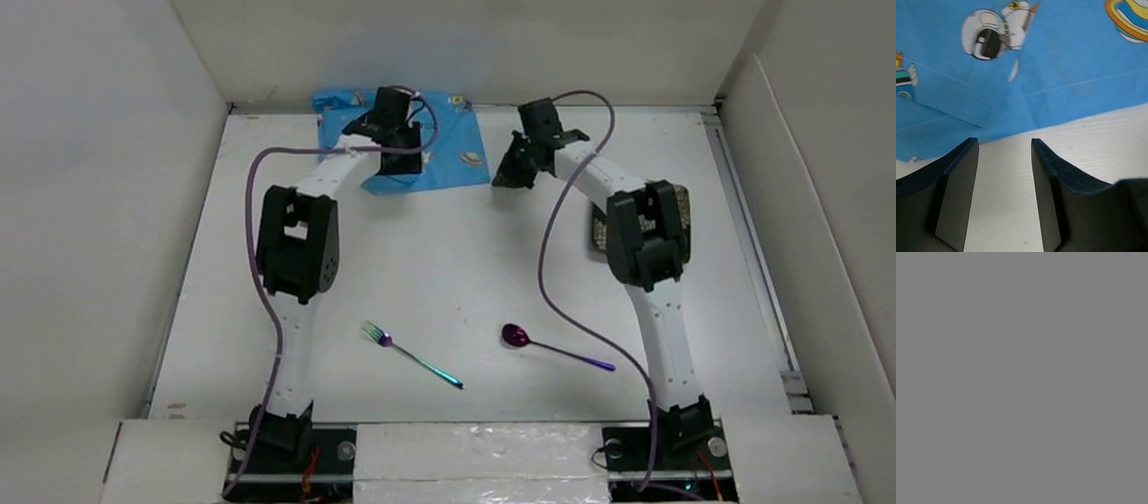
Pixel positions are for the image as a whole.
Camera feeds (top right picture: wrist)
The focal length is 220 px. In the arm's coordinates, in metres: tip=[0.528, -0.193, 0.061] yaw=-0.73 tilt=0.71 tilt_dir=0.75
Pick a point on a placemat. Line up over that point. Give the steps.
Placemat: at (1056, 51)
Going straight down, the gripper lands at: (1001, 129)
Error right in the picture ≈ 0.043 m
Error up in the picture ≈ 0.061 m
Picture right, in the arm's axes = (cos(yaw), sin(yaw)) = (cos(-0.73), sin(-0.73)) = (0.745, -0.667)
Picture up, in the arm's axes = (-sin(yaw), cos(yaw)) = (0.667, 0.745)
Move = error right * picture right + error up * picture up = 0.043 * (0.745, -0.667) + 0.061 * (0.667, 0.745) = (0.073, 0.017) m
Target = tip + move = (0.528, -0.193) + (0.073, 0.017) = (0.601, -0.176) m
Length of the move = sqrt(0.073^2 + 0.017^2) = 0.075 m
Already lined up (within 0.02 m)? 0.075 >= 0.02, so no
